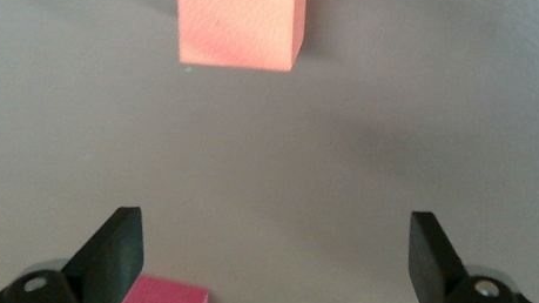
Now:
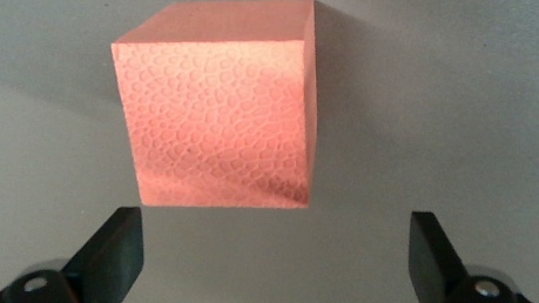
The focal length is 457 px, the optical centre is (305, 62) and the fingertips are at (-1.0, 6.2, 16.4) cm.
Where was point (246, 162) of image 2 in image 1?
[253, 34]
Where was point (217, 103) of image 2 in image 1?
out of view
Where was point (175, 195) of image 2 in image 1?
[203, 54]
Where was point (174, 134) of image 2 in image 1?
[209, 10]
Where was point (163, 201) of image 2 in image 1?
[195, 59]
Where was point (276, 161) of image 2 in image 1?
[272, 35]
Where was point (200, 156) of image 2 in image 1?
[223, 28]
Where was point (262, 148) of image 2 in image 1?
[265, 25]
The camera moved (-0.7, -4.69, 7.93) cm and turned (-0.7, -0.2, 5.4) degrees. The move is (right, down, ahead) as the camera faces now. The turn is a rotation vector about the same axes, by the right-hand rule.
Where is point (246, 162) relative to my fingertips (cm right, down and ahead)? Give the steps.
In image 1: (253, 34)
Lens distortion: small
With the camera's turn undone = (253, 34) rotated by (0.7, 0.2, -5.4) degrees = (252, 33)
Shift in y = 33 - 162 = -129 px
Pixels from centre = 33 - 62 = -29 px
Depth = (focal length · move down - pixels from centre · move ahead) / shift = (457 · (-4.69) - (-29) · 7.93) / (-129) = (-2143.33 - (-229.97)) / (-129) = -1913.36 / (-129) = 14.8 cm
Right of the camera = (x - centre x) · depth / focal length = (246 - 305) · 14.8 / 457 = -1.9 cm
Down from the camera = (y - centre y) · depth / focal length = (162 - 62) · 14.8 / 457 = 3.2 cm
From the fingertips = (right, down, depth) - fingertips = (-1.9, 3.2, 14.8) - (-1.0, 6.2, 16.4) = (-0.9, -3.0, -1.6) cm
Would the fingertips close on that exact spot? no
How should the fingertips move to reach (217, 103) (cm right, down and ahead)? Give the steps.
In image 1: out of view, so can't triangulate
Depth ≈ 14.3 cm
Right of the camera = (x - centre x) · depth / focal length = (217 - 305) · 14.3 / 457 = -2.8 cm
Down from the camera = (y - centre y) · depth / focal length = (103 - 62) · 14.3 / 457 = 1.3 cm
From the fingertips = (right, down, depth) - fingertips = (-2.8, 1.3, 14.3) - (-1.0, 6.2, 16.4) = (-1.8, -4.9, -2.1) cm
Would the fingertips close on that exact spot? no
